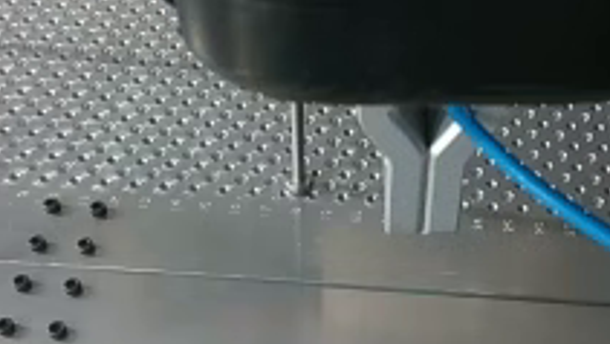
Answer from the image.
Between the surface at (276, 145) and the surface at (591, 342), the one lying at greater depth is the surface at (276, 145).
Between the surface at (111, 96) and the surface at (394, 252), the lens is nearest to the surface at (394, 252).
The surface at (333, 180) appears at a camera distance of 60 centimetres.
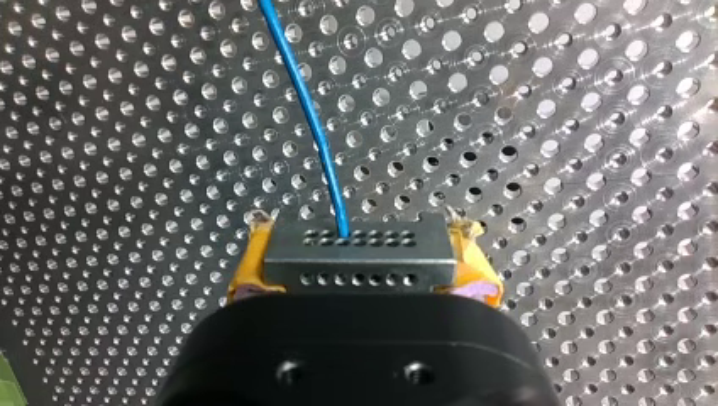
Between the surface at (591, 120) and the connector near (356, 264), the one lying at greater depth is the surface at (591, 120).
Between the perforated worktop near (578, 170) and the surface at (31, 200), the lens is nearest to the perforated worktop near (578, 170).
The surface at (517, 63) appears at a camera distance of 27 centimetres.
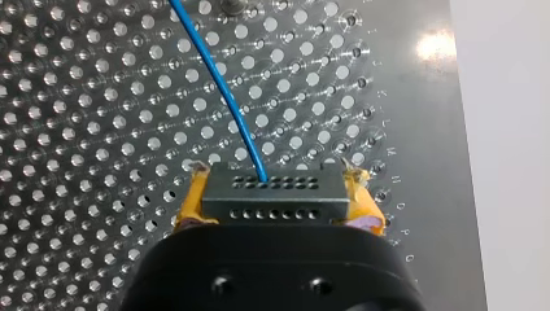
Between the surface at (52, 220) and the surface at (274, 14), the one lying at greater depth is the surface at (52, 220).
The surface at (375, 74) appears at a camera distance of 28 centimetres.
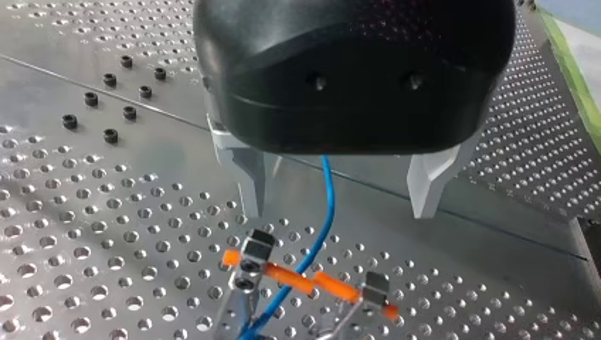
Between the perforated table near (85, 213) and the surface at (357, 255), the one lying at greater depth is the surface at (357, 255).
The surface at (347, 183) appears at a camera distance of 36 centimetres.
